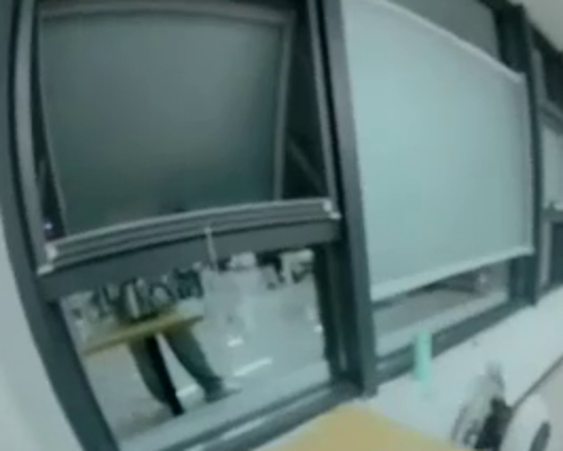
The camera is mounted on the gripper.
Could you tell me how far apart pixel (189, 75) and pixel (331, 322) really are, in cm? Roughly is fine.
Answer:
97
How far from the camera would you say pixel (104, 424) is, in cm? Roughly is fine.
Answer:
82
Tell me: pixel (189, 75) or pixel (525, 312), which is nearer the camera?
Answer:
pixel (189, 75)
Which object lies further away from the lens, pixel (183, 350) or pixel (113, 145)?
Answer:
pixel (183, 350)
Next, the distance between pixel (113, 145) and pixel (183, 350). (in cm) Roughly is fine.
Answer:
125
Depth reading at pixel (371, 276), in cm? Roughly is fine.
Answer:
120
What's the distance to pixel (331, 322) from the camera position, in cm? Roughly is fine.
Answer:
116
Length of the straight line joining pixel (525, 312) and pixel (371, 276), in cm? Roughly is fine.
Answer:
138
